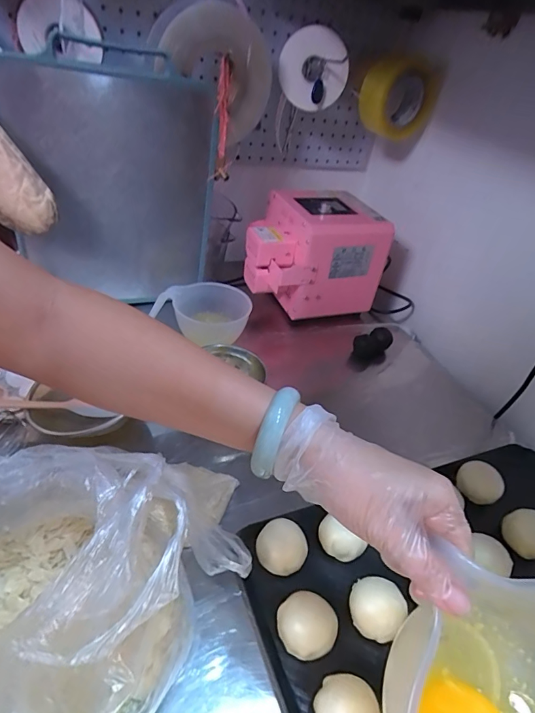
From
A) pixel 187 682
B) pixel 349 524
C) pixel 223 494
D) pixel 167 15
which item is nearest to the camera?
pixel 349 524

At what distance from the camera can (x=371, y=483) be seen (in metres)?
0.237

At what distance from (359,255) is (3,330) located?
565 mm

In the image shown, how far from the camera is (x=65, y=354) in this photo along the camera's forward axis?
0.280 meters

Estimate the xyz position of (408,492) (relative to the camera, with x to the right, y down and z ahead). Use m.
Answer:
(0.080, 0.077, 0.237)

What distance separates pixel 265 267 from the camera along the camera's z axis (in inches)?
28.48

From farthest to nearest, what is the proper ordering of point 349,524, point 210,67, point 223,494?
1. point 210,67
2. point 223,494
3. point 349,524

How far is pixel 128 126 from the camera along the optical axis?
23.67 inches

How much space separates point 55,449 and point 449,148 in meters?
0.715

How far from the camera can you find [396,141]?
2.503ft

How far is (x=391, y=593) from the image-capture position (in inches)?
14.96

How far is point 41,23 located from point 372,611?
0.827 metres

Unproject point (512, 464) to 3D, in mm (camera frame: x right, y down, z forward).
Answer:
(318, 140, 544)

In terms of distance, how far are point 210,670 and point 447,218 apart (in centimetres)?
82.3

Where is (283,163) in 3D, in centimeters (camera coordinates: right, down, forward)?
(3.3, -39.8, 86.4)

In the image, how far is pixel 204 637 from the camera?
36.6 cm

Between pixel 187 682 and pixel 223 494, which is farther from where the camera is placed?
pixel 223 494

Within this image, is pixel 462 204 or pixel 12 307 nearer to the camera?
pixel 12 307

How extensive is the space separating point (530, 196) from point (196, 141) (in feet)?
1.759

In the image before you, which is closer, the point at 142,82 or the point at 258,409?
the point at 258,409

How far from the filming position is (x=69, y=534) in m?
0.354

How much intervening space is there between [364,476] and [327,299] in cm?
54.1

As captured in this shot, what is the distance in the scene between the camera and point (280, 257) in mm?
709
